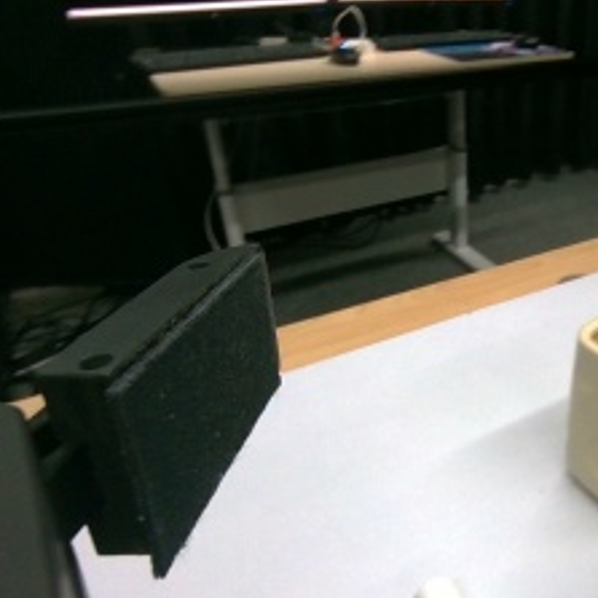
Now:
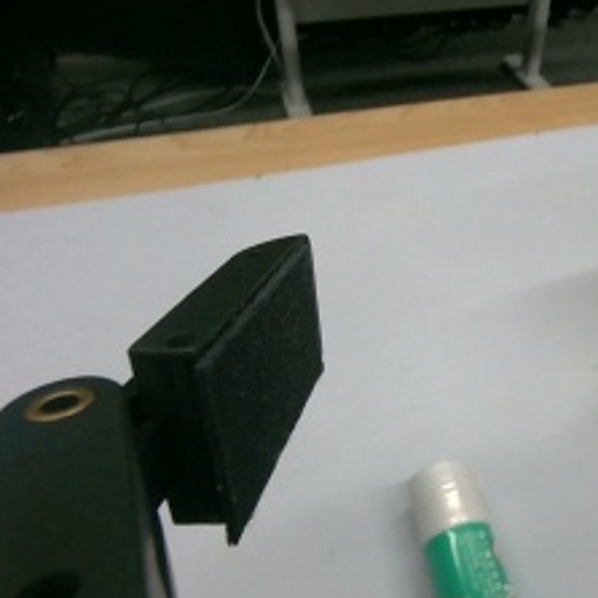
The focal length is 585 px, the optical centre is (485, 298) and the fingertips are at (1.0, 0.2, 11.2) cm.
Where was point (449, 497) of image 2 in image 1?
out of view
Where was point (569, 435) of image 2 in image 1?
[529, 546]
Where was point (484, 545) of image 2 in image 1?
out of view
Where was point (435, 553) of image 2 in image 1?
out of view
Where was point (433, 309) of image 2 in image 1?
[405, 467]
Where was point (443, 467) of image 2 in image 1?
[435, 585]
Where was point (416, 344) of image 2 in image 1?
[397, 497]
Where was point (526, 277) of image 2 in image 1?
[476, 429]
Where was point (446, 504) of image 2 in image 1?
out of view
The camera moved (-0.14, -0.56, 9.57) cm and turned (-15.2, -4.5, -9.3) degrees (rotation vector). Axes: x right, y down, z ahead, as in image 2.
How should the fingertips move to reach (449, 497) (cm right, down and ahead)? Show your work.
Same point in image 1: out of view, so can't triangulate
Depth ≈ 20.6 cm
Right of the camera = (x - centre x) * depth / focal length = (449 - 485) * 20.6 / 585 = -1.3 cm
Down from the camera = (y - centre y) * depth / focal length = (497 - 298) * 20.6 / 585 = 7.0 cm
Offset = (right, down, depth) - fingertips = (-1.3, 7.0, 20.6) - (1.0, 0.2, 11.2) = (-2.3, 6.8, 9.4) cm
Between the fingers? no
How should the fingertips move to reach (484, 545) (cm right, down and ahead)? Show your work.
Same point in image 1: out of view, so can't triangulate
Depth ≈ 19.5 cm
Right of the camera = (x - centre x) * depth / focal length = (484 - 485) * 19.5 / 585 = 0.0 cm
Down from the camera = (y - centre y) * depth / focal length = (545 - 298) * 19.5 / 585 = 8.2 cm
Offset = (right, down, depth) - fingertips = (0.0, 8.2, 19.5) - (1.0, 0.2, 11.2) = (-1.0, 8.0, 8.3) cm
Between the fingers? no
